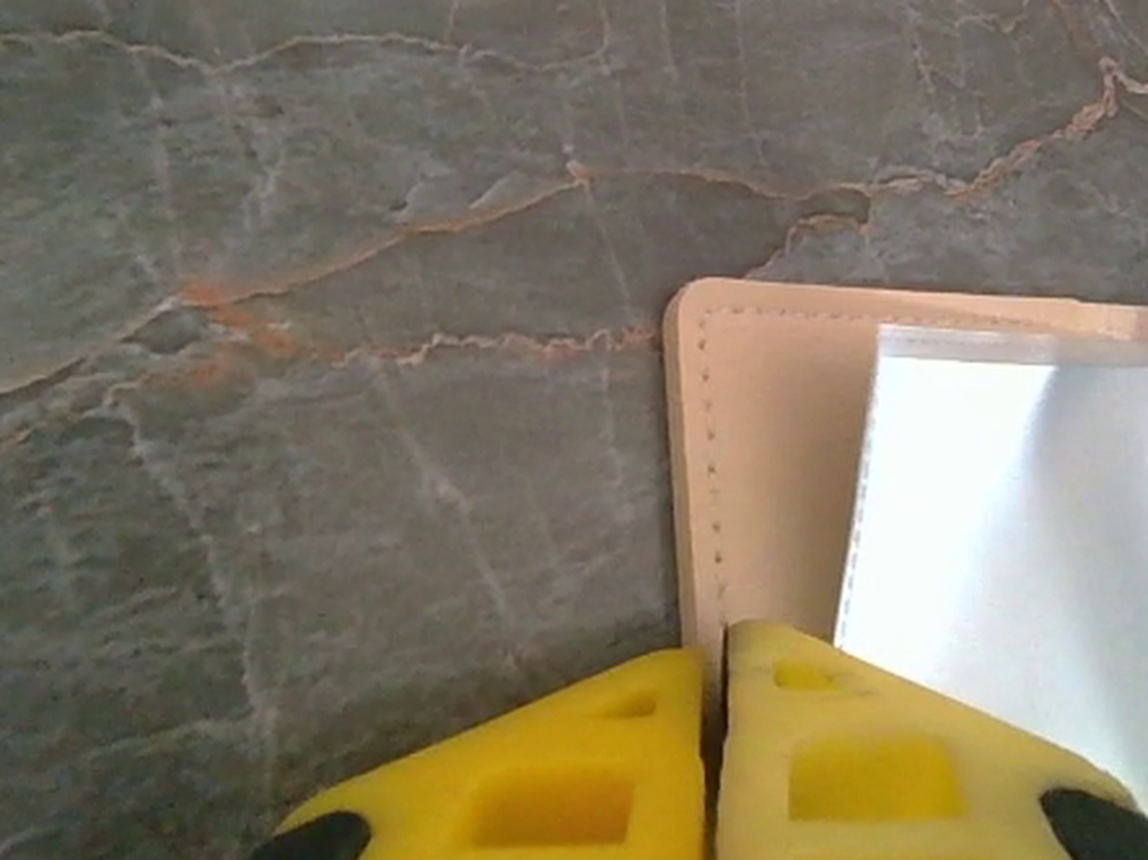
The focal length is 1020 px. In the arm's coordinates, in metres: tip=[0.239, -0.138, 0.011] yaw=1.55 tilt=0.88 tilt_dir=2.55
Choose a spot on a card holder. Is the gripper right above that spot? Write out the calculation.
Card holder: at (757, 433)
Going straight down, the gripper lands at: (705, 678)
Gap right in the picture ≈ 0.006 m
Gap up in the picture ≈ 0.024 m
Picture right, in the arm's axes = (cos(yaw), sin(yaw)) = (cos(1.55), sin(1.55)) = (0.021, 1.000)
Picture up, in the arm's axes = (-sin(yaw), cos(yaw)) = (-1.000, 0.021)
Move = gap right · picture right + gap up · picture up = 0.006 · (0.021, 1.000) + 0.024 · (-1.000, 0.021) = (-0.024, 0.007) m
Goal = tip + move = (0.239, -0.138) + (-0.024, 0.007) = (0.215, -0.131) m
Length of the move = √((-0.024)² + 0.007²) = 0.025 m
Lined up (within 0.02 m)? 0.025 ≥ 0.02, so no
